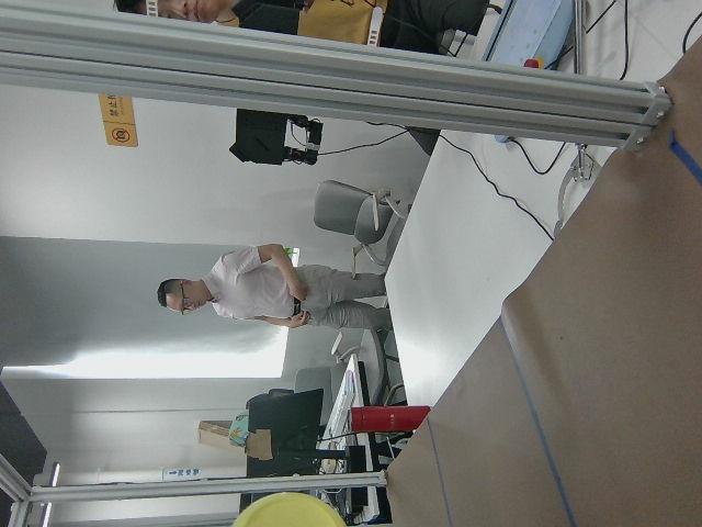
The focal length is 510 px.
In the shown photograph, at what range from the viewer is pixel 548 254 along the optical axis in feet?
2.326

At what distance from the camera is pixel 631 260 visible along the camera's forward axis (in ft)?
1.835

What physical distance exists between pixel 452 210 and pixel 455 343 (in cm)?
33.4

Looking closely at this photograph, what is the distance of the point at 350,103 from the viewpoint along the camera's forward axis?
0.459 metres

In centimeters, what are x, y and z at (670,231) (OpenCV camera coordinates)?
(32.0, -3.1, 50.8)

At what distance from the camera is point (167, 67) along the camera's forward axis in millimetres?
417

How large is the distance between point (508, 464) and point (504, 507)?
0.235ft

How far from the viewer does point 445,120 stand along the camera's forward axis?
0.483 m

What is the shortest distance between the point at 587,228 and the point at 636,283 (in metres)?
0.105

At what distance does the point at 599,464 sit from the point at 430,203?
937 mm

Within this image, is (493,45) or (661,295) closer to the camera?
(661,295)

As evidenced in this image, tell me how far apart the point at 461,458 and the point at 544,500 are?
0.888 ft

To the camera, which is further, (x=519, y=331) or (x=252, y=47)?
(x=519, y=331)

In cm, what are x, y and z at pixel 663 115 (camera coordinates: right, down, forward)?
(31.4, -14.7, 51.0)

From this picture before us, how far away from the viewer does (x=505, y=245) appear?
1.031 meters

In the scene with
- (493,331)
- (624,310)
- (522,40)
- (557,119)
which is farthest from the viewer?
(522,40)

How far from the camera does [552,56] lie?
847 mm

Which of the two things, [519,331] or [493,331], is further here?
[493,331]

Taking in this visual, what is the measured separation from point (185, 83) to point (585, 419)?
0.585 metres

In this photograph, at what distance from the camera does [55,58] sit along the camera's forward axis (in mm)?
402

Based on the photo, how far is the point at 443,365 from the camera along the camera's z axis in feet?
4.327

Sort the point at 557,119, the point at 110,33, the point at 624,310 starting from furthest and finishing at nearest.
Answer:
the point at 624,310, the point at 557,119, the point at 110,33

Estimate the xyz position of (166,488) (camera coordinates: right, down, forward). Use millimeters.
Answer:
(-472, 574, 1285)
